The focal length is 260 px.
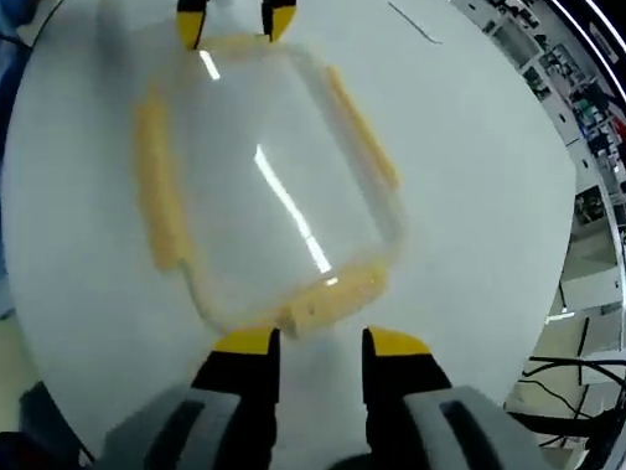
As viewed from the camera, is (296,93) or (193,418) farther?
(296,93)

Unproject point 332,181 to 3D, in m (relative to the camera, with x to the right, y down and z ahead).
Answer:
(0.013, -0.036, 0.171)

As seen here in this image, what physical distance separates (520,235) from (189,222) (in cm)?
34.0

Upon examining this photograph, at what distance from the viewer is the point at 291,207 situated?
0.514 ft

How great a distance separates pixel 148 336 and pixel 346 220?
0.454 feet

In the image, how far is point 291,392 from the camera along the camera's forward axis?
128 mm

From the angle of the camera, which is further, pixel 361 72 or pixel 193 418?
pixel 361 72

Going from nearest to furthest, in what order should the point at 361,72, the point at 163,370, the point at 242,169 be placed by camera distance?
1. the point at 163,370
2. the point at 242,169
3. the point at 361,72

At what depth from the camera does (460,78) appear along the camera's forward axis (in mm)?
308

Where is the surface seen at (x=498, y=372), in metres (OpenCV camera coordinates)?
(0.180, 0.141, 0.182)

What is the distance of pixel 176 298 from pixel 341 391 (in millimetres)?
108

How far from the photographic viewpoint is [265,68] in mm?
180

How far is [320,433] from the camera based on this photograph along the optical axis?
12.5 centimetres

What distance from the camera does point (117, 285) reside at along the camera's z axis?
0.111m

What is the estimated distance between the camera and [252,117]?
0.164 m

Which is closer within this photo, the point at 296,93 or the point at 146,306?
the point at 146,306

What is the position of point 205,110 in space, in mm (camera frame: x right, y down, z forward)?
(-75, -83, 153)

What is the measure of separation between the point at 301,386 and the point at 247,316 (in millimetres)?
51

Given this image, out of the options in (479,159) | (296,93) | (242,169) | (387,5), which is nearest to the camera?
(242,169)

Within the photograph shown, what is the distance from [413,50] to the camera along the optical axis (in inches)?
11.02

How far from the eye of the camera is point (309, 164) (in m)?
0.169

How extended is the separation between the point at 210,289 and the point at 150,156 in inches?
3.50

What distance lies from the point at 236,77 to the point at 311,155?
0.090 meters
